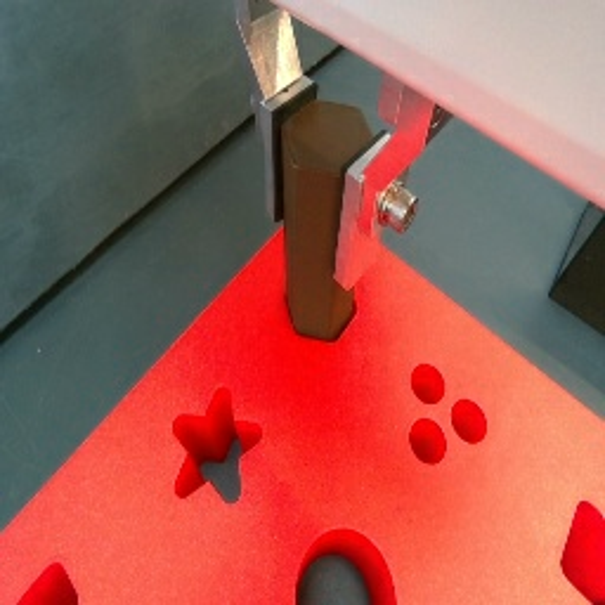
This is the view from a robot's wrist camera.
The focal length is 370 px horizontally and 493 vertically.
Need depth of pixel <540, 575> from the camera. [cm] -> approximately 13.1 centimeters
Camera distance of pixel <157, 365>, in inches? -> approximately 6.7 inches
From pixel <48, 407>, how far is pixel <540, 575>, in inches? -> approximately 9.8 inches
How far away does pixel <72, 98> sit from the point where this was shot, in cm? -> approximately 24.8 centimeters
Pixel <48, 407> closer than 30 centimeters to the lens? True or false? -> true
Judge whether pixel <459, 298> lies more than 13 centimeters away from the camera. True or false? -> true
